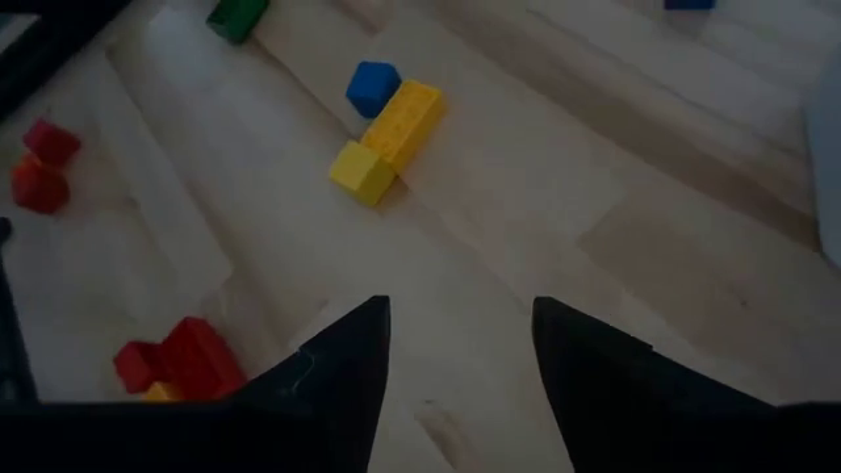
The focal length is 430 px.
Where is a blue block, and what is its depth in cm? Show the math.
Location: (375, 83)
Opposite edges: (356, 107), (388, 63)
Size in pixels = √((388 − 356)² + (107 − 63)²) = 54 px
Actual size ≈ 4.0 cm
Distance = focal length × actual size / size in pixels = 430 × 4.0 / 54 = 31.9 cm
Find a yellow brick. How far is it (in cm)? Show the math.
Location: (401, 129)
Opposite edges: (381, 155), (432, 88)
Size in pixels = √((432 − 381)² + (155 − 88)²) = 84 px
Actual size ≈ 6.1 cm
Distance = focal length × actual size / size in pixels = 430 × 6.1 / 84 = 31.2 cm
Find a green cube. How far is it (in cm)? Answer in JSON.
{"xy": [224, 24], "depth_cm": 39.9}
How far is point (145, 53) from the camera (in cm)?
46.5
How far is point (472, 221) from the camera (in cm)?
27.9
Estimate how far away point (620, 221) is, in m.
0.25
